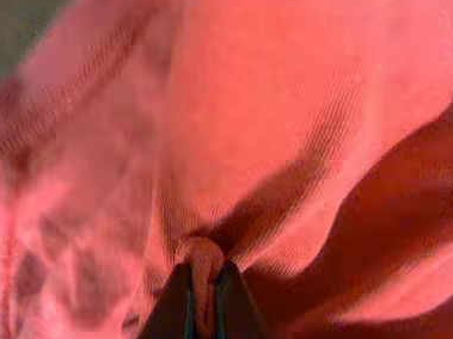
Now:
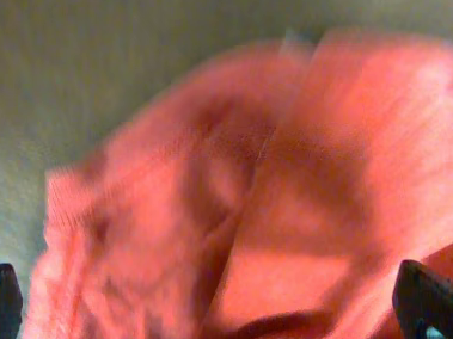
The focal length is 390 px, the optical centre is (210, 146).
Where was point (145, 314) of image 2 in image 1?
[78, 247]
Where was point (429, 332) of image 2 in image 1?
on the gripper
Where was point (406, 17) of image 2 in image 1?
out of view
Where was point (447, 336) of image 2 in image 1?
on the gripper
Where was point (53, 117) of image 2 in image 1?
out of view
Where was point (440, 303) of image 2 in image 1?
on the gripper
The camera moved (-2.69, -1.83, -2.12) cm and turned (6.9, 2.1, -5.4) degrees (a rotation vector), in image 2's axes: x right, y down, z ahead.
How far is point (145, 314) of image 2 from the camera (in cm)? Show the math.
Same point in image 1: (78, 247)
Lens distortion: small
Without the rotation = (78, 247) rotated by (-6.9, -2.1, 5.4) degrees = (45, 286)
Parallax in x = 45 − 145 = -100 px
Pixels from centre = 45 − 210 = -165 px
Depth = (focal length × move right − pixels from centre × move ahead) / parallax = (390 × (-2.69) − (-165) × (-2.12)) / (-100) = (-1049.1 − 349.8) / (-100) = -1398.9 / (-100) = 14.0 cm
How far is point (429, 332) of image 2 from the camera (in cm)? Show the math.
Same point in image 1: it moves with the camera, so can't triangulate
Estimated depth ≈ 8.2 cm
